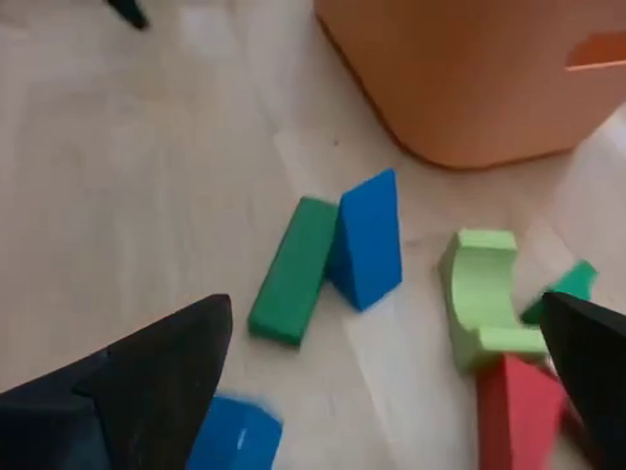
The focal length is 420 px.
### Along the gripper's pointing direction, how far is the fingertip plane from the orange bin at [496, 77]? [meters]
0.125

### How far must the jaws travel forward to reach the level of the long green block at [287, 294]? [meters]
0.071

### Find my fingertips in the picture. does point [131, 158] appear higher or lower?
higher

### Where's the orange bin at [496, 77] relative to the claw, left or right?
right

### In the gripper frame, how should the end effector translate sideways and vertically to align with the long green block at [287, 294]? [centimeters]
left 3.6 / down 3.4

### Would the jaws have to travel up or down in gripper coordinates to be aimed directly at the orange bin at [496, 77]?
up

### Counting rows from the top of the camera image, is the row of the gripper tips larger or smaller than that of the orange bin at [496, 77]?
larger

